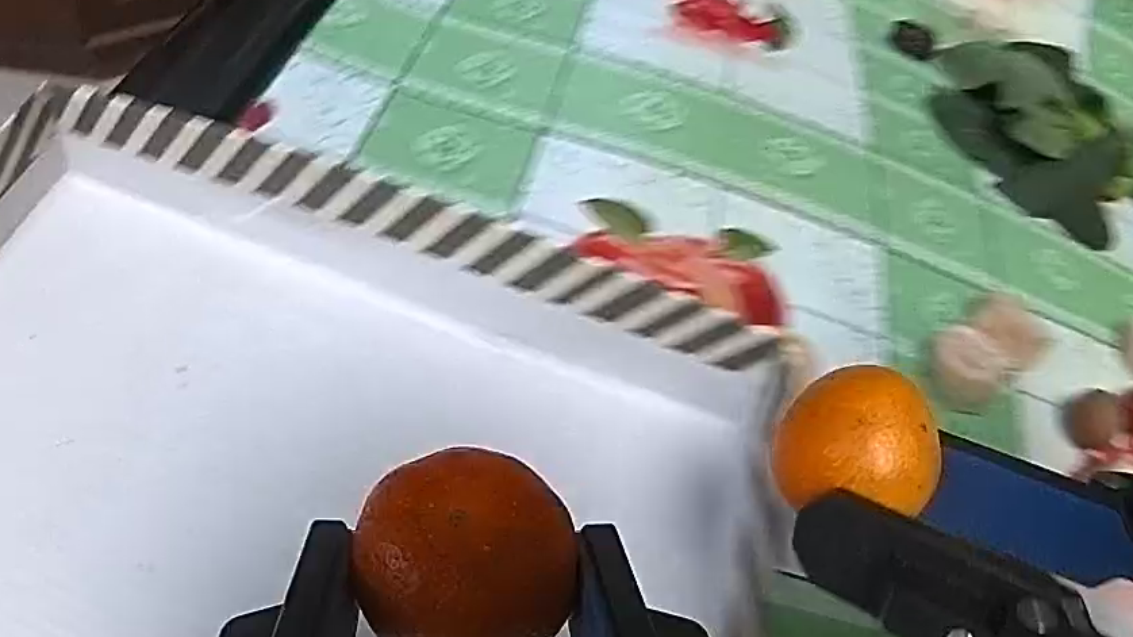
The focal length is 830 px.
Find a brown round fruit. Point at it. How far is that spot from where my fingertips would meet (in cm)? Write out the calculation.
Where the fingertips would meet: pixel (458, 570), depth ≈ 13.1 cm
Brown round fruit: pixel (465, 545), depth ≈ 10.7 cm
Ahead = object depth - fingertip depth = 10.7 - 13.1 = -2.4 cm
Right of the fingertips ≈ 0.1 cm
Down from the fingertips ≈ -1.0 cm
Straight-line distance = √(ahead² + right² + down²) = √((-2.4)² + 0.1² + (-1.0)²) = 2.6 cm
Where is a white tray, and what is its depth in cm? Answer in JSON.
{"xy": [172, 356], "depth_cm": 21.0}
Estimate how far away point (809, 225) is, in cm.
28.5
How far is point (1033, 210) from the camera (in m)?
0.31
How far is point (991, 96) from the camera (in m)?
0.34
